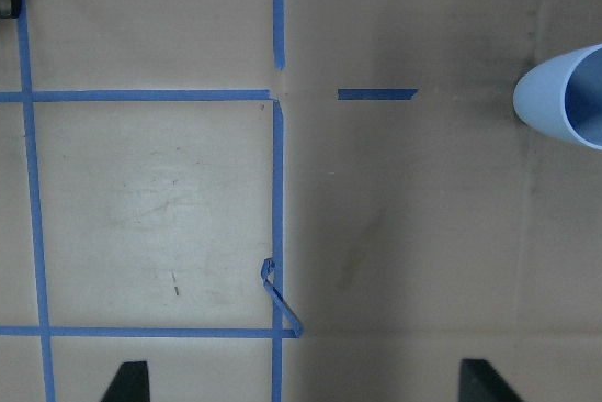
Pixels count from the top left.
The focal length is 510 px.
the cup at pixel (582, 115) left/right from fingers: right: 265mm
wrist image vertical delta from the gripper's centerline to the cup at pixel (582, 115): up: 86mm
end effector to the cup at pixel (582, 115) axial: 294mm
